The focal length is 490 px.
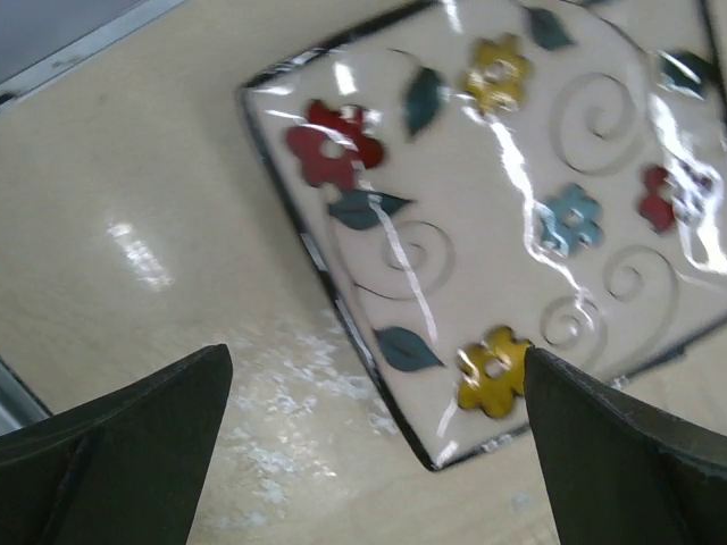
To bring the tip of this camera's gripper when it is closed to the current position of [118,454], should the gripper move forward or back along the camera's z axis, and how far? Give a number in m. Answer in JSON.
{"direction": "back", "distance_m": 0.056}

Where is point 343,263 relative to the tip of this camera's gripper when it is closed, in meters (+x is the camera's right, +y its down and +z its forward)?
(-0.012, -0.029, 0.076)

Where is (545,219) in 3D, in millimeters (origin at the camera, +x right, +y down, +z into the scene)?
(92, -27, 241)

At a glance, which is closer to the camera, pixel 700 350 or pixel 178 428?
pixel 178 428

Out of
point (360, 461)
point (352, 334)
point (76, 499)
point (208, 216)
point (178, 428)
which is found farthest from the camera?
point (360, 461)

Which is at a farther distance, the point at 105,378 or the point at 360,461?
the point at 360,461

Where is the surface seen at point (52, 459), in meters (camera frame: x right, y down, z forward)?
(-0.046, 0.028, 0.076)

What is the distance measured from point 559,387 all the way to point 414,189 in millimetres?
136

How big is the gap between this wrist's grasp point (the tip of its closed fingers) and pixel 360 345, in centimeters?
8.4

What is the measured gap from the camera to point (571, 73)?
0.223m

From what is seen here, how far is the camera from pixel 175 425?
0.115 meters

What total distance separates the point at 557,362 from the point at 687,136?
187mm

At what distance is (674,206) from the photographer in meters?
0.245

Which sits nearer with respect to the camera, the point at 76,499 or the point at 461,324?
the point at 76,499

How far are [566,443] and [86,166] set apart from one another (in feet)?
0.803

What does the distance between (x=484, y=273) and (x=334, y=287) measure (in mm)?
77

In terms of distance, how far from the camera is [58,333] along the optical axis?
26.0cm

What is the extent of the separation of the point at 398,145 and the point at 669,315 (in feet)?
0.577

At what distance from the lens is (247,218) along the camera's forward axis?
10.15 inches

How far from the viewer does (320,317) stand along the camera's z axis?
0.271 meters

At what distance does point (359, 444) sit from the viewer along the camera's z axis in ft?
0.944

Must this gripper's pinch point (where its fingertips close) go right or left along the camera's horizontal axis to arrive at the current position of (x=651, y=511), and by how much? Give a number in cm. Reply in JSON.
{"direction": "right", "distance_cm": 3.9}

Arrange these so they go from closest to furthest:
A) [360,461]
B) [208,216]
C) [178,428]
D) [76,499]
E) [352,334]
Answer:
[76,499] < [178,428] < [352,334] < [208,216] < [360,461]

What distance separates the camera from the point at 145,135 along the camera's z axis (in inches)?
9.70

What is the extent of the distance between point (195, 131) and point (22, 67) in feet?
0.269

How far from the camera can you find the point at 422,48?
0.208 m

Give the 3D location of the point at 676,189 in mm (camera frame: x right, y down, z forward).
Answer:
(163, -44, 242)
